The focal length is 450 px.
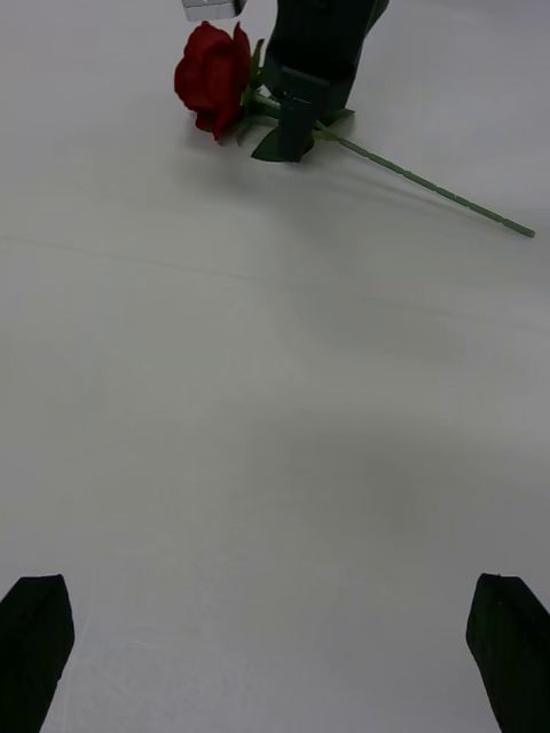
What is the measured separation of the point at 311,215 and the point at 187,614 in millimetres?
322

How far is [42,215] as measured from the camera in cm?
38.6

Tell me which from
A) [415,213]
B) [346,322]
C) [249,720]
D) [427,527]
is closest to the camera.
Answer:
[249,720]

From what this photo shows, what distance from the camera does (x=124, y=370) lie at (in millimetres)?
338

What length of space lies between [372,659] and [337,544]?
0.227 ft

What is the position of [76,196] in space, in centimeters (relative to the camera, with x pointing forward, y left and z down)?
(39.4, 17.4, -15.1)

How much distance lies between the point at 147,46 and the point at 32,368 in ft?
1.20

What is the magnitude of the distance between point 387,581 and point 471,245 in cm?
28.0

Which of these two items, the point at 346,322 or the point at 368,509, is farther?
the point at 346,322

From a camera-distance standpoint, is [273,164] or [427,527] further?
[273,164]

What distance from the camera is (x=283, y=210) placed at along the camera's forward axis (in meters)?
0.39

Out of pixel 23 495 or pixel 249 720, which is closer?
pixel 249 720

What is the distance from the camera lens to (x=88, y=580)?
286mm

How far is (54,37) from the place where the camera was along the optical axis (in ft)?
1.54

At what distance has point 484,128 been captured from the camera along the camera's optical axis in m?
0.44

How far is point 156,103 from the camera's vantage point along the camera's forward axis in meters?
0.44

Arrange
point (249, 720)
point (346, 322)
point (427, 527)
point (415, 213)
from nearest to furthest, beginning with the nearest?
point (249, 720), point (427, 527), point (346, 322), point (415, 213)

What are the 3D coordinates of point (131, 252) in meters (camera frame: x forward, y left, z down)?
(0.375, 0.118, -0.096)

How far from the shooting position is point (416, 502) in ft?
1.01

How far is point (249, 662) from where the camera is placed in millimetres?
272

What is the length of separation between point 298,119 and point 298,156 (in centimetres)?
4.3

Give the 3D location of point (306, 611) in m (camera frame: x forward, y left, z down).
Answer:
(0.283, -0.021, 0.155)

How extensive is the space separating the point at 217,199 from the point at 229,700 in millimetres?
372
